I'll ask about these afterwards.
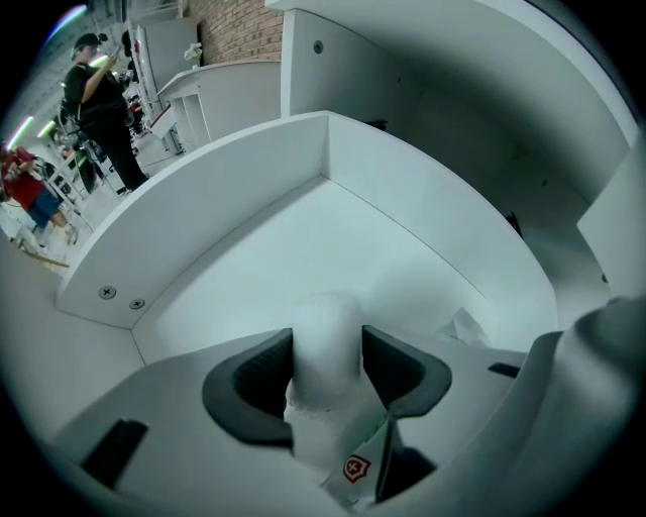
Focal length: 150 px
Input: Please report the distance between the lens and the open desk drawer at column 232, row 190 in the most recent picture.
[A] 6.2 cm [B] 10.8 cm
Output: [B] 10.8 cm
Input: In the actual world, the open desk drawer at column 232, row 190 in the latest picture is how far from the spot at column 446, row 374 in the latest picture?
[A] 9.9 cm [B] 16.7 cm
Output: [B] 16.7 cm
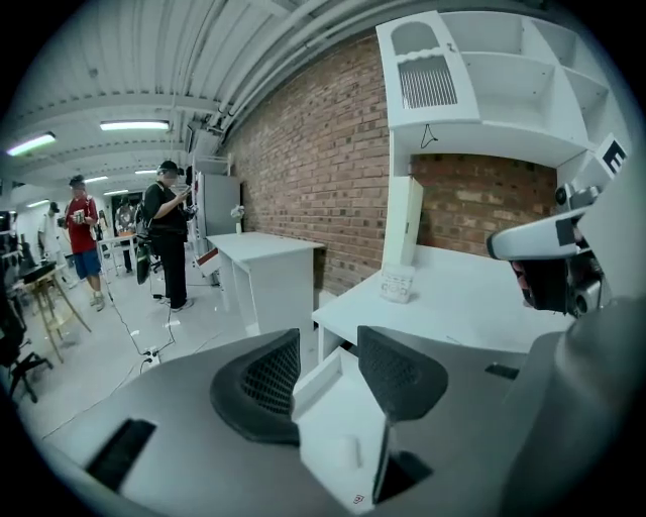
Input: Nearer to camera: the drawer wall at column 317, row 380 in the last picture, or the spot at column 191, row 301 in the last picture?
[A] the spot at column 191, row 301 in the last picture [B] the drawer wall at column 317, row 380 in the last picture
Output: [B] the drawer wall at column 317, row 380 in the last picture
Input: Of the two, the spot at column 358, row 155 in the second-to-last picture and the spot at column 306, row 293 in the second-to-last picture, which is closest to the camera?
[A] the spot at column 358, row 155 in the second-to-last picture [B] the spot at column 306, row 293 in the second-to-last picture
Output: [B] the spot at column 306, row 293 in the second-to-last picture
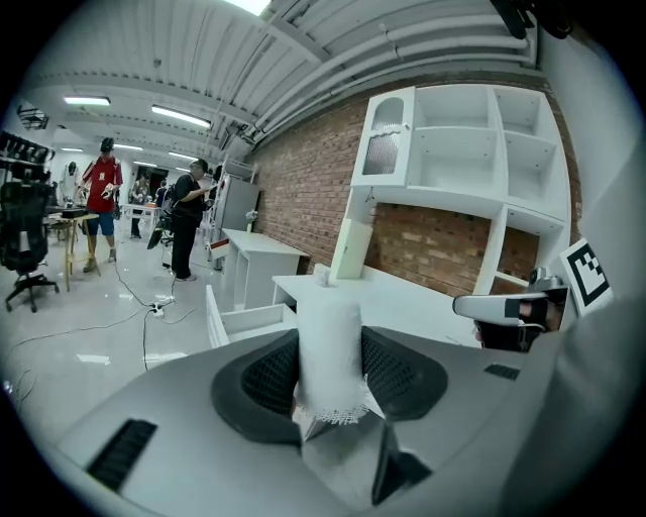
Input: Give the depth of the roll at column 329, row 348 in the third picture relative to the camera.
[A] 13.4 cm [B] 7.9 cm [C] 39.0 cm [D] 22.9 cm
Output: [B] 7.9 cm
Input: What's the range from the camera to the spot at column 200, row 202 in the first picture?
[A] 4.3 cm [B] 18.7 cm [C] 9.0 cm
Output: [C] 9.0 cm
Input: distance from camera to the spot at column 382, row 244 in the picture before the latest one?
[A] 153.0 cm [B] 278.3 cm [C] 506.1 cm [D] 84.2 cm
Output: [D] 84.2 cm
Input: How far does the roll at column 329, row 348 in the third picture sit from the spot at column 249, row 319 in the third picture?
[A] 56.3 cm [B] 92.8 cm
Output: [A] 56.3 cm
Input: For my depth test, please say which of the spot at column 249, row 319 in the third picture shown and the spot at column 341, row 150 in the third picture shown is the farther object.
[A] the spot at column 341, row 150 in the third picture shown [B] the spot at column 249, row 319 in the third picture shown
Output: [A] the spot at column 341, row 150 in the third picture shown
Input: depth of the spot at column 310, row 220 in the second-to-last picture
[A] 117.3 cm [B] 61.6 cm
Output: [A] 117.3 cm
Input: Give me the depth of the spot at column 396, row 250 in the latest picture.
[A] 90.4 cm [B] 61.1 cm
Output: [A] 90.4 cm
